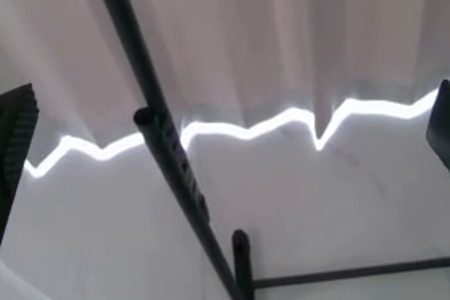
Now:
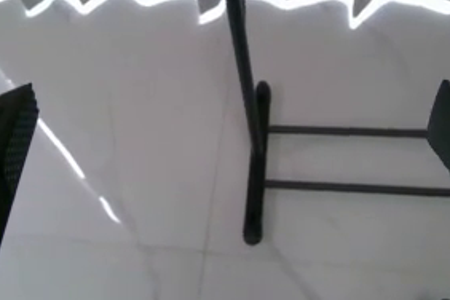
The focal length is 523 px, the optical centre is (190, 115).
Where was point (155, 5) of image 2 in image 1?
[112, 158]
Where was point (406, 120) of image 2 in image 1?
[394, 253]
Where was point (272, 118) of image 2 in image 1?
[254, 272]
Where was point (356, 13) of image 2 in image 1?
[319, 134]
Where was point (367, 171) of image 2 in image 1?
out of view
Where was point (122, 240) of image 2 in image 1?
out of view
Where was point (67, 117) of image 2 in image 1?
[34, 297]
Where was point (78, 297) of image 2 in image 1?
out of view
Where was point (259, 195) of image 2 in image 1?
out of view
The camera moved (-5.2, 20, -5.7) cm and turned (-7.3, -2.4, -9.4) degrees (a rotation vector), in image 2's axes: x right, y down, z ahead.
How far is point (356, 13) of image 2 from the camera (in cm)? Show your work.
Same point in image 1: (319, 134)
Lens distortion: small
With the camera's turn undone = (319, 134) rotated by (7.3, 2.4, 9.4) degrees = (343, 90)
Disparity in y = 90 - 13 = 77 px
Pixels from centre = 90 - 115 = -25 px
Depth = (focal length * move down - pixels from centre * move ahead) / disparity = (523 * 20 - (-25) * (-5.7)) / 77 = (10460 - 142.5) / 77 = 10317.5 / 77 = 134.0 cm
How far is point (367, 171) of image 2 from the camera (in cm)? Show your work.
Same point in image 1: out of view, so can't triangulate
Depth by eye ~ 114.4 cm
